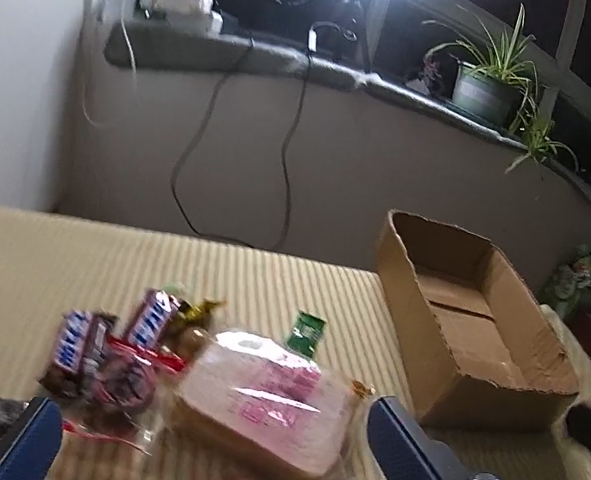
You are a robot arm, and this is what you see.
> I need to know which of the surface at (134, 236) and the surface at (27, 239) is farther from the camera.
I think the surface at (134, 236).
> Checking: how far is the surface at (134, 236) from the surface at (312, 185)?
They're about 414 millimetres apart.
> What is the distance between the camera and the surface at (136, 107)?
Approximately 598 millimetres.
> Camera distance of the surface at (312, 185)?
The surface at (312, 185) sits about 719 millimetres away.
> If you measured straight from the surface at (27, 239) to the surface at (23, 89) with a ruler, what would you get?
They're about 237 millimetres apart.
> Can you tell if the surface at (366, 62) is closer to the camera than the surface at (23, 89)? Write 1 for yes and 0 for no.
0
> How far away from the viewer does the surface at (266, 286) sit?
363 millimetres, roughly.
